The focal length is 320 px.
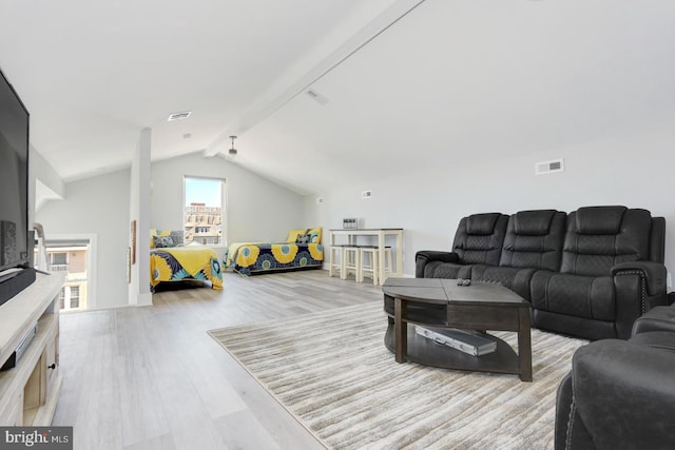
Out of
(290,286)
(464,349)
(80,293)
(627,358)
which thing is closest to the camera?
(627,358)

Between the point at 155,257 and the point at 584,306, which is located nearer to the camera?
the point at 584,306

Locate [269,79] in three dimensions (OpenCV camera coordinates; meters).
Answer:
(-0.72, -1.54, 3.41)

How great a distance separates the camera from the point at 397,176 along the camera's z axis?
545cm

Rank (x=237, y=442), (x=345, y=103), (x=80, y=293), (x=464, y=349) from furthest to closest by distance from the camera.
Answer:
(x=80, y=293) → (x=345, y=103) → (x=464, y=349) → (x=237, y=442)

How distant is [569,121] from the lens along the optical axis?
3154 millimetres

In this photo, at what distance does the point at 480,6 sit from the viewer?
2.33 meters

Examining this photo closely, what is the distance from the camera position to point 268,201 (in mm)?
7930

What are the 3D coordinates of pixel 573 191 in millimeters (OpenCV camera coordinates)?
(2511, -360, 3436)

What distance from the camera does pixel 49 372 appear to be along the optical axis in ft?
4.91

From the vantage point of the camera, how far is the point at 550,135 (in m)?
3.40

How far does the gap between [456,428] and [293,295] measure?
3070 millimetres

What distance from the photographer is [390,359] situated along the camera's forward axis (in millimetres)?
2074

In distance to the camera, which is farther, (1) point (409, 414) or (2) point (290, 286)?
(2) point (290, 286)

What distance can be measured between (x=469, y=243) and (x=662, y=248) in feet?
5.33

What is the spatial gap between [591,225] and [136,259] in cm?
493

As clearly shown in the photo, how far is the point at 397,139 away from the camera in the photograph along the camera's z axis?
4.38 m

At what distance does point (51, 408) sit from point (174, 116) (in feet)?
10.7

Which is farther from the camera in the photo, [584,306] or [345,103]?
[345,103]

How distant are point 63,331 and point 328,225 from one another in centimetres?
512

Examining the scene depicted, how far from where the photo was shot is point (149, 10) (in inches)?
69.9

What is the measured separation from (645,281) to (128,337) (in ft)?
12.3

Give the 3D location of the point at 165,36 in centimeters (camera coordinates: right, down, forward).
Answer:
(-111, -121, 207)
